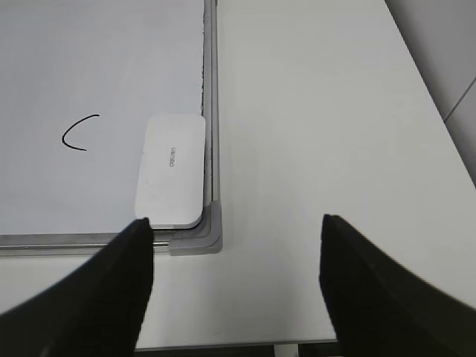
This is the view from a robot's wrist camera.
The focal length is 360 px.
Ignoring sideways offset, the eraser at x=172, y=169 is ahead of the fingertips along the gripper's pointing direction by 22 cm.
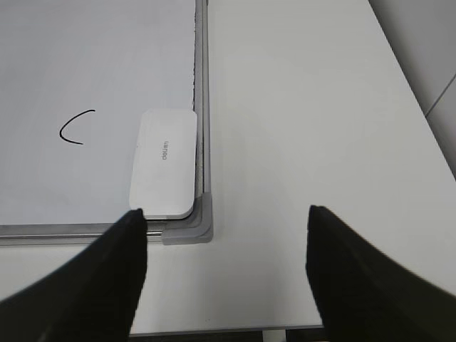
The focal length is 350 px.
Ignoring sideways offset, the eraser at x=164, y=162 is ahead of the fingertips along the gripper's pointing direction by 22 cm.
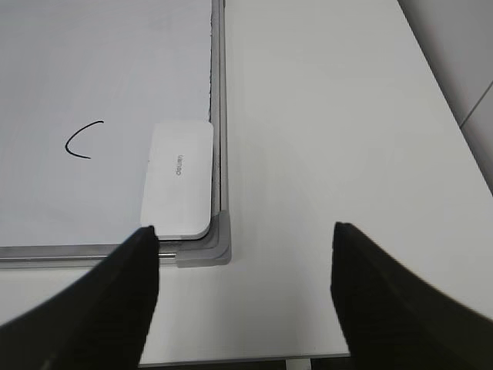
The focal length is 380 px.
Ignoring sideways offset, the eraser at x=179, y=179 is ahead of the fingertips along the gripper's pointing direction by 22 cm.
